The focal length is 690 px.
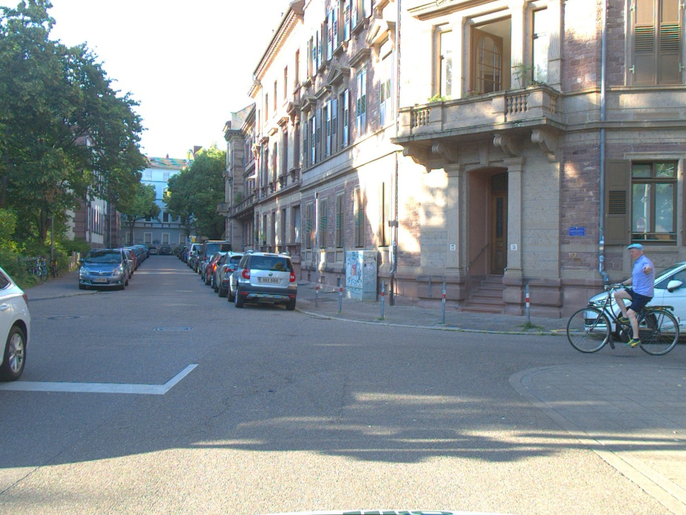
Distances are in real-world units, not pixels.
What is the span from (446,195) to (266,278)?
5.76m

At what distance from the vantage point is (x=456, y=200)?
19.7 metres

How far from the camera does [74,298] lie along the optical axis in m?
19.0

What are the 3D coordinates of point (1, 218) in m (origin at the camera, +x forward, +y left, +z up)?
(30.59, 14.88, 1.62)

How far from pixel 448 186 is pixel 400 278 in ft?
10.5

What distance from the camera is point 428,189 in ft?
67.3

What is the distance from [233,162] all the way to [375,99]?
45.7 metres

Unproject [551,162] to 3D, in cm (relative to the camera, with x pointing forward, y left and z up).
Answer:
(1781, -540, 236)

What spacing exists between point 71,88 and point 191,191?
1806 inches

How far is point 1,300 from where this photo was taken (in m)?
7.59

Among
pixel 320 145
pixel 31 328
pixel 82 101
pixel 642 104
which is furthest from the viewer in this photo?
pixel 82 101

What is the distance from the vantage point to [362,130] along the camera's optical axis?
25.1 metres

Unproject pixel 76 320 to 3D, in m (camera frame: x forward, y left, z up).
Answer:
(13.38, 5.08, -1.15)

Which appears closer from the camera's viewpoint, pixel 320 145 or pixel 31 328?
pixel 31 328

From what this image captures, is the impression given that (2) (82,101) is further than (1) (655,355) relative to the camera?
Yes

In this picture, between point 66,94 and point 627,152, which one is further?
point 66,94

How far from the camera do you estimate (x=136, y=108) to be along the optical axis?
37184 millimetres

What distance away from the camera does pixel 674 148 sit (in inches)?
659

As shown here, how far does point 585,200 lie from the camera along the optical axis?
1731cm

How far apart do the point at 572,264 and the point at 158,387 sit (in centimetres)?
1308

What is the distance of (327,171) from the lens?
2989cm

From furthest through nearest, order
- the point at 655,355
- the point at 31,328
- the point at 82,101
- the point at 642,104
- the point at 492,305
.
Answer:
the point at 82,101 → the point at 492,305 → the point at 642,104 → the point at 655,355 → the point at 31,328

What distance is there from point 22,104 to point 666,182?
33908 millimetres
